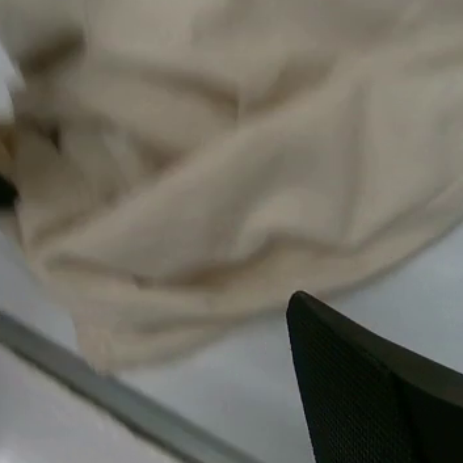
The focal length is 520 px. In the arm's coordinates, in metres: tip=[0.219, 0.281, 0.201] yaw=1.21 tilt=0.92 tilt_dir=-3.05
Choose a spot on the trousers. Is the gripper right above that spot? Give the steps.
Trousers: at (266, 120)
Going straight down, the gripper lands at: (301, 251)
Gap right in the image ≈ -0.018 m
Gap up in the image ≈ 0.076 m
Image right, in the arm's axes = (cos(yaw), sin(yaw)) = (cos(1.21), sin(1.21)) = (0.353, 0.936)
Image up, in the arm's axes = (-sin(yaw), cos(yaw)) = (-0.936, 0.353)
Move = gap right × image right + gap up × image up = -0.018 × (0.353, 0.936) + 0.076 × (-0.936, 0.353) = (-0.077, 0.010) m
Target = tip + move = (0.219, 0.281) + (-0.077, 0.010) = (0.142, 0.291) m
Distance to move = √((-0.077)² + 0.010²) = 0.078 m
Lined up (within 0.02 m)? 0.078 ≥ 0.02, so no
